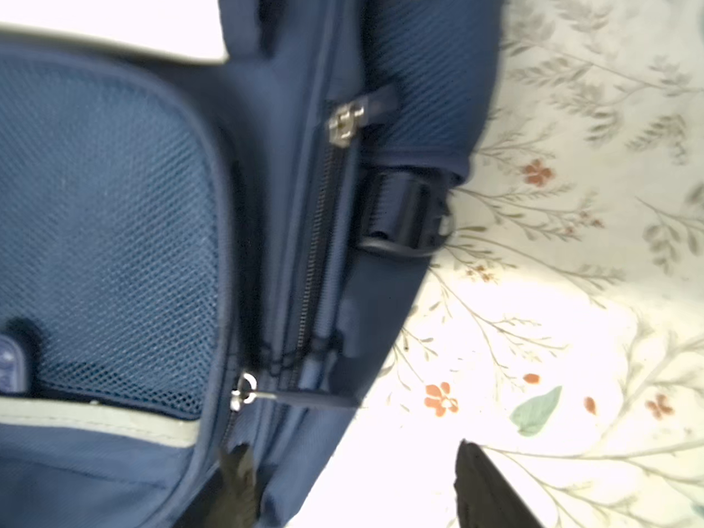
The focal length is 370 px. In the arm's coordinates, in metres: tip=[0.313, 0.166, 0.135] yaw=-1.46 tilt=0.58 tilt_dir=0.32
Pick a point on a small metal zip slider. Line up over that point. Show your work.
Small metal zip slider: pixel (305, 399)
Spot straight below the gripper: (383, 367)
Offset right in the image ≈ -0.022 m
Offset up in the image ≈ 0.005 m, ignoring height (the point only appears below the landing spot because of the viewpoint)
Image right, in the arm's axes = (cos(yaw), sin(yaw)) = (cos(-1.46), sin(-1.46)) = (0.111, -0.994)
Image up, in the arm's axes = (-sin(yaw), cos(yaw)) = (0.994, 0.111)
Move = offset right * image right + offset up * image up = -0.022 * (0.111, -0.994) + 0.005 * (0.994, 0.111) = (0.003, 0.022) m
New position = tip + move = (0.313, 0.166) + (0.003, 0.022) = (0.316, 0.188) m
Distance to move = sqrt(0.003^2 + 0.022^2) = 0.022 m
Lined up already (within 0.02 m)? 0.022 >= 0.02, so no
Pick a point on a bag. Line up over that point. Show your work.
Bag: pixel (165, 124)
Spot straight below the gripper: (383, 367)
Offset right in the image ≈ -0.054 m
Offset up in the image ≈ 0.085 m
Image right, in the arm's axes = (cos(yaw), sin(yaw)) = (cos(-1.46), sin(-1.46)) = (0.111, -0.994)
Image up, in the arm's axes = (-sin(yaw), cos(yaw)) = (0.994, 0.111)
Move = offset right * image right + offset up * image up = -0.054 * (0.111, -0.994) + 0.085 * (0.994, 0.111) = (0.078, 0.063) m
New position = tip + move = (0.313, 0.166) + (0.078, 0.063) = (0.391, 0.229) m
Distance to move = sqrt(0.078^2 + 0.063^2) = 0.100 m
Lined up already (within 0.02 m)? 0.100 >= 0.02, so no
